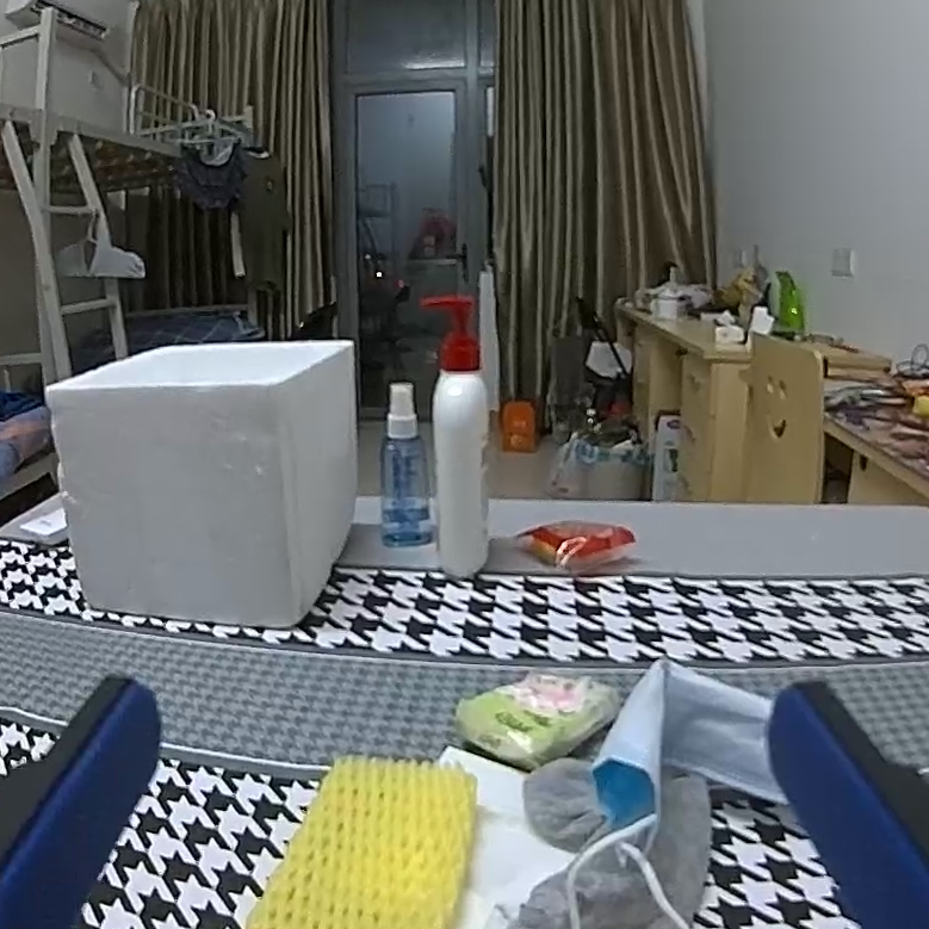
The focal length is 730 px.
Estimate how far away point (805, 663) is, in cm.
40.2
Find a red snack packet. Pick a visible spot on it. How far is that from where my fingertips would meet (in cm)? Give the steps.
Where the fingertips would meet: at (469, 675), depth ≈ 12.9 cm
Red snack packet: at (580, 547), depth ≈ 53.3 cm
Forward = object depth - fingertip depth = 53.3 - 12.9 = 40.4 cm
Right of the fingertips ≈ 8.5 cm
Down from the fingertips ≈ 1.8 cm
Total distance = √(forward² + right² + down²) = √(40.4² + 8.5² + 1.8²) = 41.3 cm
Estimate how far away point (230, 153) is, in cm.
291.5
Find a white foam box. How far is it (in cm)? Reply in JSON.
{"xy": [211, 480], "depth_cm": 42.8}
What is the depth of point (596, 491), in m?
2.753
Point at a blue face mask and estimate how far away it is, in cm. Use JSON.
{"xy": [686, 736], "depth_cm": 28.9}
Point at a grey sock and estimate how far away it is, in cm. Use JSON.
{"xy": [608, 881], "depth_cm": 21.6}
